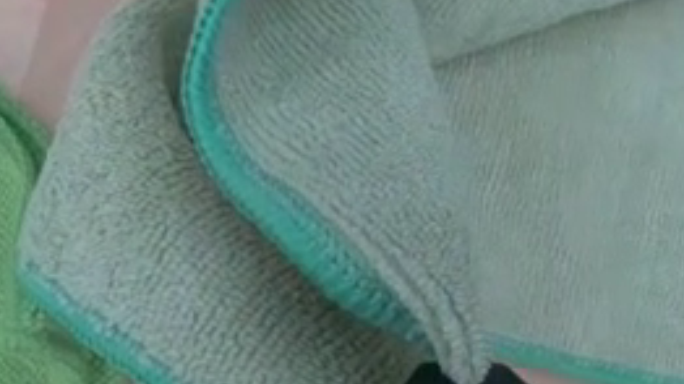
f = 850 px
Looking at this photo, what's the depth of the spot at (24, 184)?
That's 206 mm.

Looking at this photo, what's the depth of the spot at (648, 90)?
That's 243 mm.

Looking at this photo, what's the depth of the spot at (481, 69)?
That's 235 mm.

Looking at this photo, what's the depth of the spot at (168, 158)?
That's 131 mm.

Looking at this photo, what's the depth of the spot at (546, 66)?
That's 239 mm.

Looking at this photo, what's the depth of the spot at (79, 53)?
That's 219 mm.

